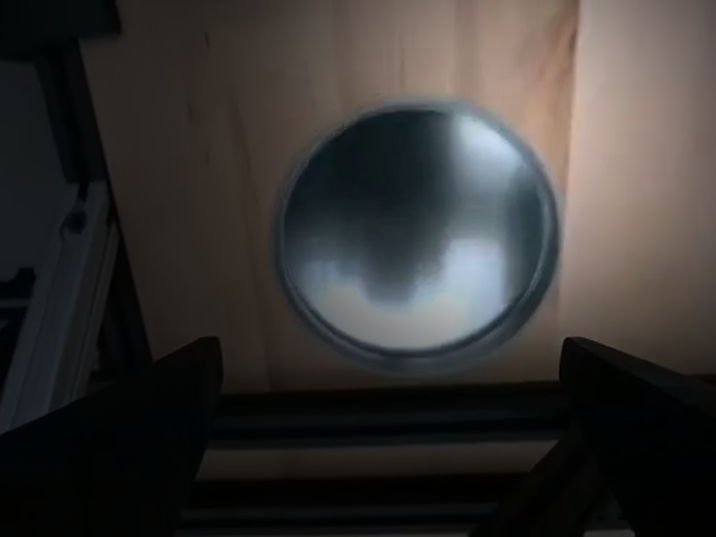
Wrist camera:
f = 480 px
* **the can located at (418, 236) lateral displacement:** 16 mm to the right
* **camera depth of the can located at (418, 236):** 201 mm
